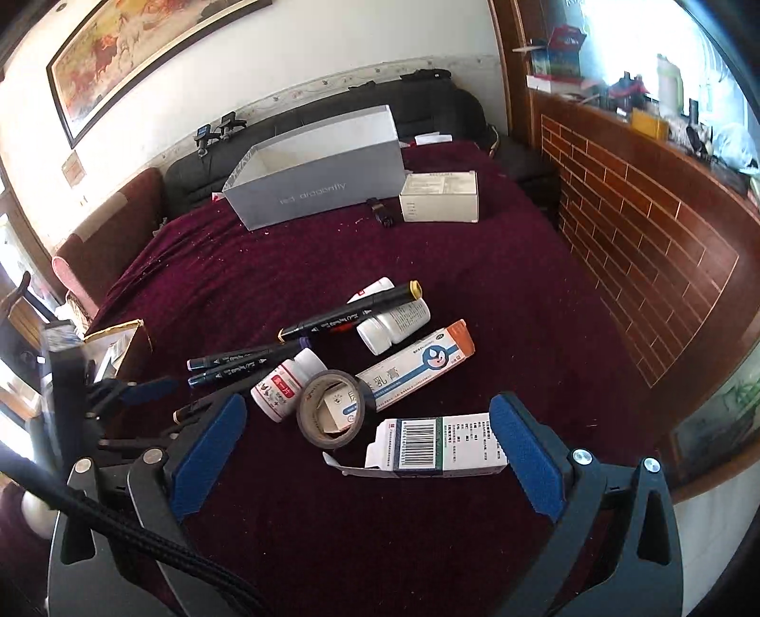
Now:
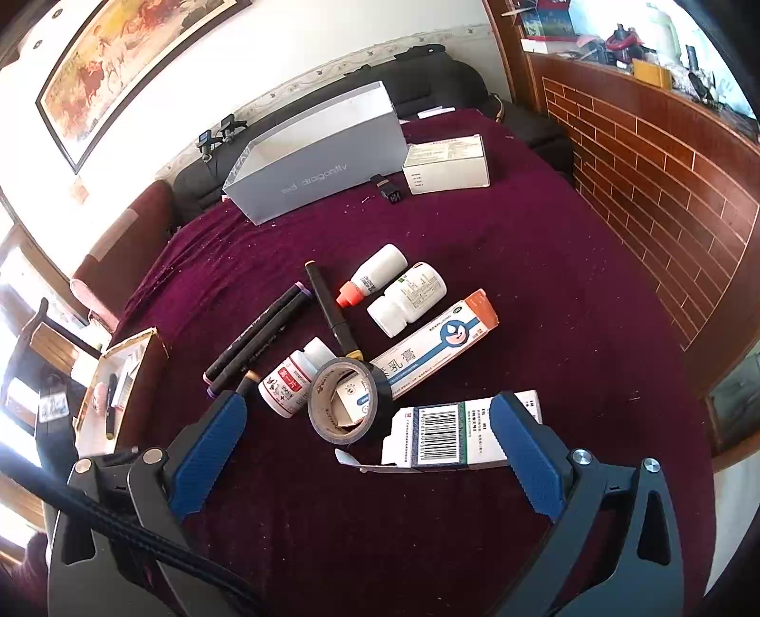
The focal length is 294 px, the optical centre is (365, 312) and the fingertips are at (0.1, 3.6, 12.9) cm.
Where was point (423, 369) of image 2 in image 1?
[405, 387]
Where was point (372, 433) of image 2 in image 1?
[357, 439]
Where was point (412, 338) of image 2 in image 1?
[396, 357]
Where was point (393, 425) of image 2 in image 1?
[377, 434]
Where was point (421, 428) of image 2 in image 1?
[402, 437]
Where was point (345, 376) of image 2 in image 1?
[332, 387]
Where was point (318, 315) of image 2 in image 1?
[309, 327]
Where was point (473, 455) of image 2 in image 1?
[448, 463]
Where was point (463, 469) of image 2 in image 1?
[437, 476]
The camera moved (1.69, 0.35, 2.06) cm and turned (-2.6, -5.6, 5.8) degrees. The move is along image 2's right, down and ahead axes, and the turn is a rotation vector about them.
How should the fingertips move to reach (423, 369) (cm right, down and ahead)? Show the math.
In image 1: (405, 387)
Lens distortion: small
Without the rotation = (405, 387) rotated by (2.6, 5.6, -5.8) degrees = (441, 368)
Shift in x = 441 - 423 = 18 px
Pixels from centre = 441 - 365 = 76 px
Depth = (focal length * move right - pixels from centre * move ahead) / shift = (294 * 1.69 - 76 * 2.06) / 18 = (496.86 - 156.56) / 18 = 340.3 / 18 = 18.9 cm
Right of the camera: about 3.9 cm
Down from the camera: about 3.8 cm
From the fingertips = (right, down, depth) - fingertips = (3.9, 3.8, 18.9) - (0.1, 3.6, 12.9) = (3.8, 0.2, 6.0) cm
Between the fingers? no
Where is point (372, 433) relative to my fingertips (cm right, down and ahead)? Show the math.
In image 1: (357, 439)
Lens distortion: small
Without the rotation = (357, 439) rotated by (2.6, 5.6, -5.8) degrees = (398, 423)
Shift in x = 398 - 372 = 26 px
Pixels from centre = 398 - 365 = 33 px
Depth = (focal length * move right - pixels from centre * move ahead) / shift = (294 * 1.69 - 33 * 2.06) / 26 = (496.86 - 67.98) / 26 = 428.88 / 26 = 16.5 cm
Right of the camera: about 0.4 cm
Down from the camera: about 7.2 cm
From the fingertips = (right, down, depth) - fingertips = (0.4, 7.2, 16.5) - (0.1, 3.6, 12.9) = (0.3, 3.6, 3.6) cm
Between the fingers? no
